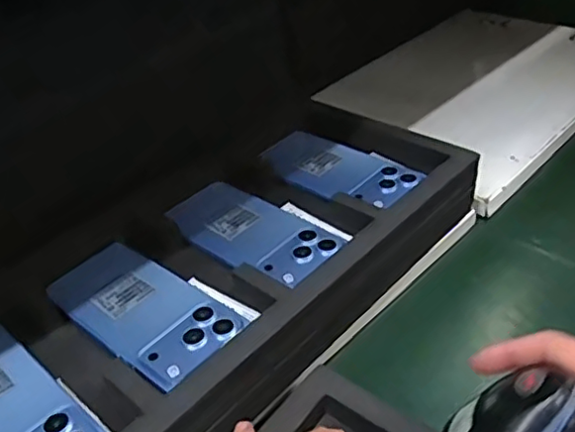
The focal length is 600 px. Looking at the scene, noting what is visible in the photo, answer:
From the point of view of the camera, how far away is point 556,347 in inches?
12.20

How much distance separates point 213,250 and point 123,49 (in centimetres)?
19.7

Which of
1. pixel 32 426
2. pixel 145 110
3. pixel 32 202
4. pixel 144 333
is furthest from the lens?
pixel 145 110

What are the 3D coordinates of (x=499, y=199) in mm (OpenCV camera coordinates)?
(207, -16, 588)

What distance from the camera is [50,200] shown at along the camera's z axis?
1.538 feet

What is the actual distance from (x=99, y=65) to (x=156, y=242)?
0.156 metres

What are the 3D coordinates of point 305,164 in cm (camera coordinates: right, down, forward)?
(1.7, -4.8, 56.5)

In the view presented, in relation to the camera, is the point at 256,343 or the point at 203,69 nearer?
the point at 256,343

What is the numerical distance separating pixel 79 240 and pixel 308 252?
0.180 meters

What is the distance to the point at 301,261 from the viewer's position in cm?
45.9

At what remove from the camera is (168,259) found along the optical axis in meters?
0.492

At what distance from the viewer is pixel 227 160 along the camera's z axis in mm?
555

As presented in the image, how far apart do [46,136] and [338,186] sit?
24.7 cm

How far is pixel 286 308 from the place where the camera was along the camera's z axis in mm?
405

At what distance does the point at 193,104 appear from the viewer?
21.89 inches

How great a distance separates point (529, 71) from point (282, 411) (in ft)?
1.824

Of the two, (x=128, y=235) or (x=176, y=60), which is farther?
(x=176, y=60)

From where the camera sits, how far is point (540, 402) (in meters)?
0.284

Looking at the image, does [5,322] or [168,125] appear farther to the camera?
[168,125]

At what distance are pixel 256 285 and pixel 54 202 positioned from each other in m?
0.178

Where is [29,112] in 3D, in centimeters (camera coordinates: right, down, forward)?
(-20.1, -8.1, 46.8)

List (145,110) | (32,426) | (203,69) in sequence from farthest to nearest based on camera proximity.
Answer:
(203,69)
(145,110)
(32,426)

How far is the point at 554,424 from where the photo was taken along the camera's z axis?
0.910ft
